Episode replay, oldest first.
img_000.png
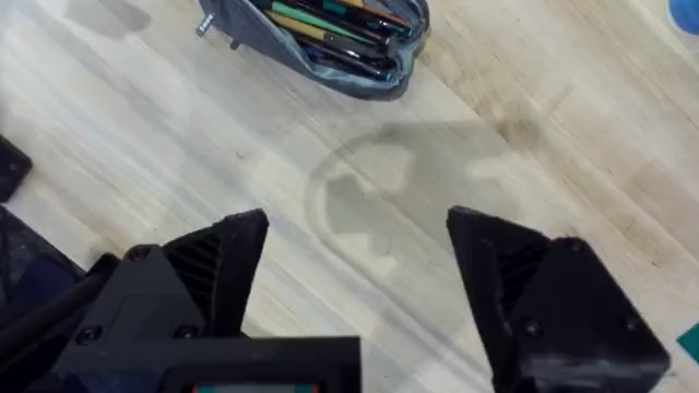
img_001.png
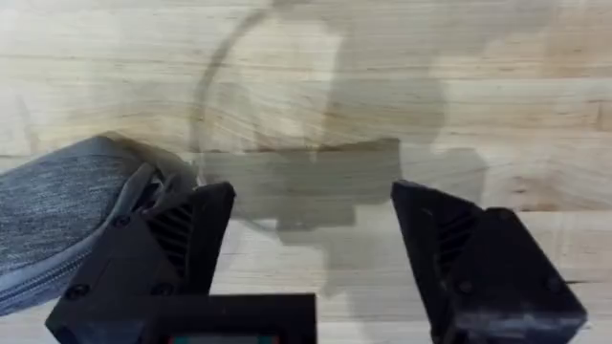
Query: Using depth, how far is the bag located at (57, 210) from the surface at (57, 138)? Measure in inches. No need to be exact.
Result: 3 in
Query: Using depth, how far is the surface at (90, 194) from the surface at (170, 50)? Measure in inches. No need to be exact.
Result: 4 in
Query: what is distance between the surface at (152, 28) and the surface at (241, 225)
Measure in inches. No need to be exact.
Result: 6 in
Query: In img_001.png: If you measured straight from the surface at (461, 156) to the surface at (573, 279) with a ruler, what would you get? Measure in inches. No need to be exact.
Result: 5 in
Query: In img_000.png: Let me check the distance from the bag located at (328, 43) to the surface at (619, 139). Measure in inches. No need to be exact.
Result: 13 in
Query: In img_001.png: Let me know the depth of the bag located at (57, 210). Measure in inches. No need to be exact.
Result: 7 in
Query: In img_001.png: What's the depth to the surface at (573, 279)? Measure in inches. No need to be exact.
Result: 10 in
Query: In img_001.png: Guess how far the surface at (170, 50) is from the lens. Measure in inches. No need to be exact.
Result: 9 in
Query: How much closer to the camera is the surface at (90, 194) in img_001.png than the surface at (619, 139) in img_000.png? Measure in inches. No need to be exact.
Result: 10 in
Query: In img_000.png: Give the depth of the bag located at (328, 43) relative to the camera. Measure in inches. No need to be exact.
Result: 16 in
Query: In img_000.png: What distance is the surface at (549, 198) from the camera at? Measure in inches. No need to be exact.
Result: 18 in
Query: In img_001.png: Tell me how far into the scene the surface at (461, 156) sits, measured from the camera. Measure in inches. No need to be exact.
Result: 9 in
